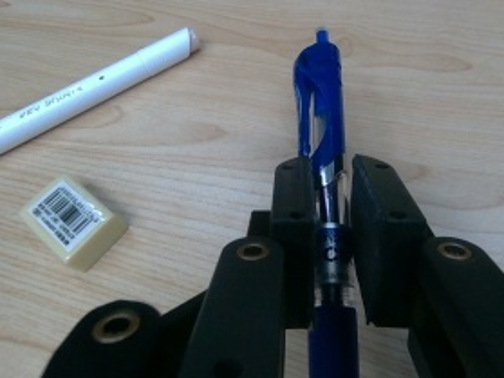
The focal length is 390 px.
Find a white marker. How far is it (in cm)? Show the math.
Position in the image: (4, 134)
Edges: (44, 98), (57, 124)
Apparent span = √((57 - 44)² + (124 - 98)²) = 29 px
True span ≈ 1.2 cm
Distance from the camera = focal length × true span / apparent span = 390 × 1.2 / 29 = 16.1 cm
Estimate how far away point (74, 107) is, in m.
0.17
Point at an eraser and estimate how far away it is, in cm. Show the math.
Position in the image: (73, 223)
Edges: (44, 192), (104, 252)
Apparent span = √((104 - 44)² + (252 - 192)²) = 85 px
True span ≈ 3.3 cm
Distance from the camera = focal length × true span / apparent span = 390 × 3.3 / 85 = 15.1 cm
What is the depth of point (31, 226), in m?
0.14
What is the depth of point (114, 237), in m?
0.14
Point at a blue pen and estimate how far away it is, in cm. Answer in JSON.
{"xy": [333, 349], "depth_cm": 8.6}
